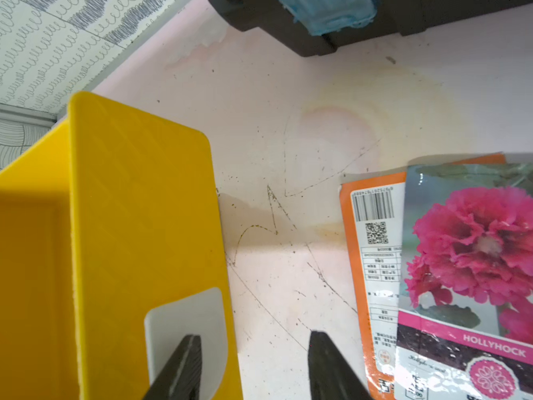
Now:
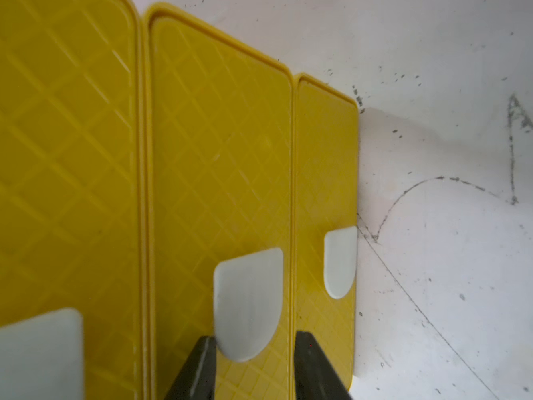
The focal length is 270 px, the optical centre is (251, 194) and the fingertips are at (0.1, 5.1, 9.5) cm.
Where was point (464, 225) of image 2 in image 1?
[264, 248]
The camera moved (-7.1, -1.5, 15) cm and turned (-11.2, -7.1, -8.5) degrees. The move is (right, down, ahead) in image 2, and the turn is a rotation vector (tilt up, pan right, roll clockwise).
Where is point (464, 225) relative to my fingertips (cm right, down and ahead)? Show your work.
Match in image 1: (264, 248)
Lens distortion: small
With the camera's turn undone = (264, 248) rotated by (11.2, 7.1, 8.5) degrees = (293, 199)
Parallax in x = 293 - 464 = -171 px
Pixels from centre = 293 - 251 = 42 px
Depth = (focal length * move right - pixels from centre * move ahead) / parallax = (270 * (-7.1) - 42 * 15) / (-171) = (-1917 - 630) / (-171) = -2547 / (-171) = 14.9 cm
Right of the camera = (x - centre x) * depth / focal length = (464 - 251) * 14.9 / 270 = 11.8 cm
Down from the camera = (y - centre y) * depth / focal length = (225 - 194) * 14.9 / 270 = 1.7 cm
Offset = (right, down, depth) - fingertips = (11.8, 1.7, 14.9) - (0.1, 5.1, 9.5) = (11.7, -3.4, 5.4) cm
Is that point where the fingertips would close? no
